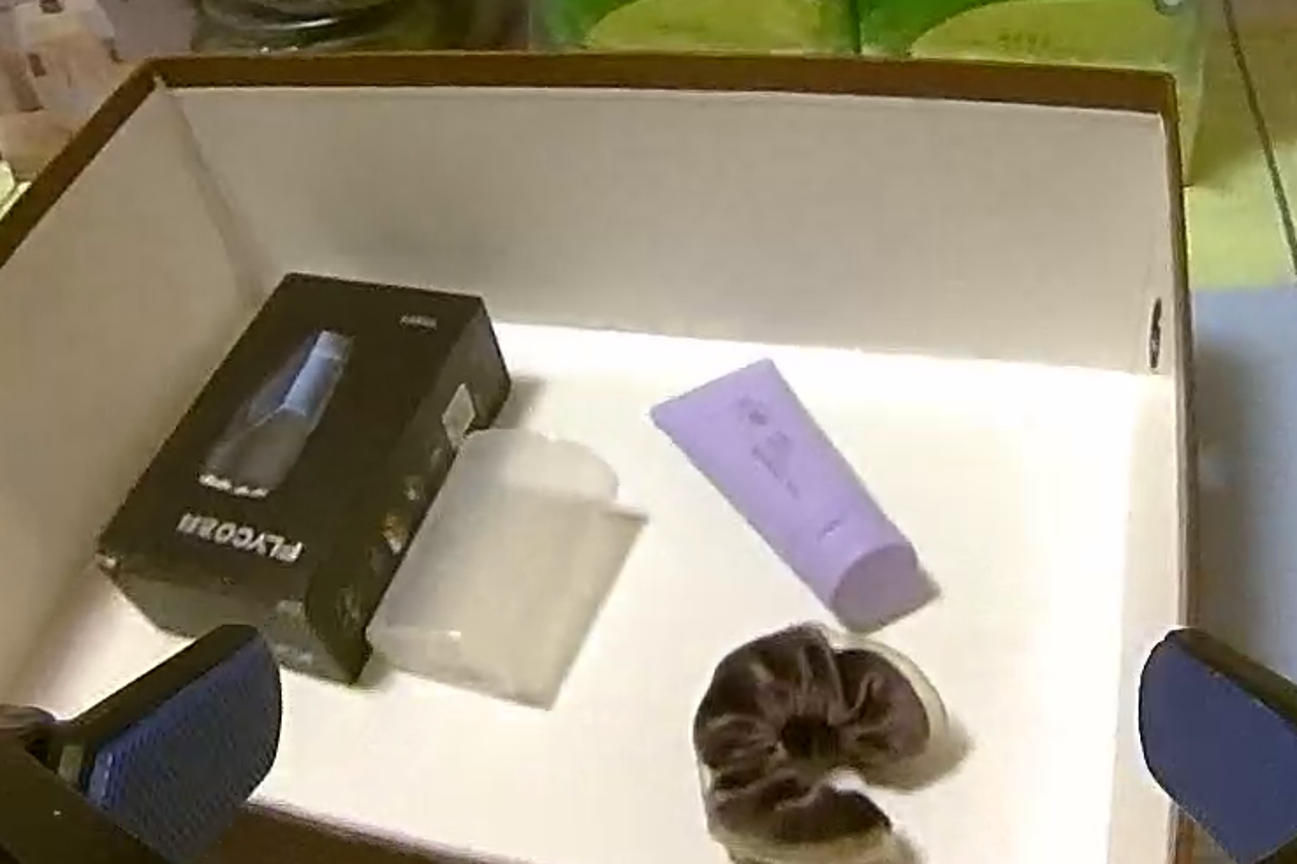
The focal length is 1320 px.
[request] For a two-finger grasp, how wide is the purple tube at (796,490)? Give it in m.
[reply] Best guess: 0.033 meters.
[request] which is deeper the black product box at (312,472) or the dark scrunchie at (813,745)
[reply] Farther: the black product box
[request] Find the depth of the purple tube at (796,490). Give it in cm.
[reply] The purple tube at (796,490) sits about 37.3 centimeters away.
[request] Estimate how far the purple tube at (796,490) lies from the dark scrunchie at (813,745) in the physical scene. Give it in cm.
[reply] About 8.2 centimeters.
